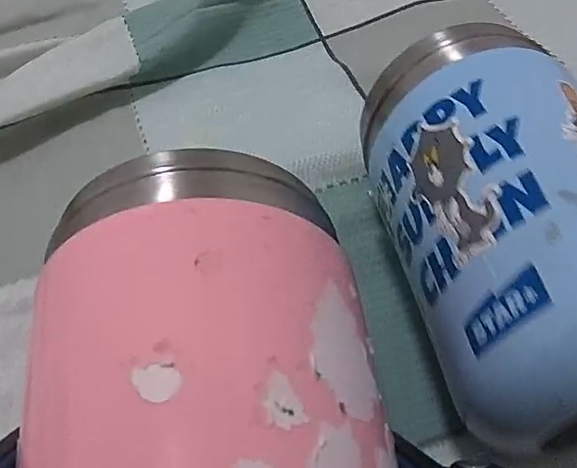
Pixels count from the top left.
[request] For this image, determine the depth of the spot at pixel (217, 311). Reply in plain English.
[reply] Its depth is about 10.2 centimetres.
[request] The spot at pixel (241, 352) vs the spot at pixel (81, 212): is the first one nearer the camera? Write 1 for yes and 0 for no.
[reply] 1
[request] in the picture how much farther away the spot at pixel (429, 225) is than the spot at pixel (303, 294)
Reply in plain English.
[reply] Around 4.6 centimetres deeper.
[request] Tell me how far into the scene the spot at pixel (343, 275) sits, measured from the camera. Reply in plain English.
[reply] Roughly 12.5 centimetres.
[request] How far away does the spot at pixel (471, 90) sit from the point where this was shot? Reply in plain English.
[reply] It's 15.8 centimetres away.
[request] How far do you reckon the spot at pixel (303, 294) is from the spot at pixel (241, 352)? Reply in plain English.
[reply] approx 1.9 centimetres
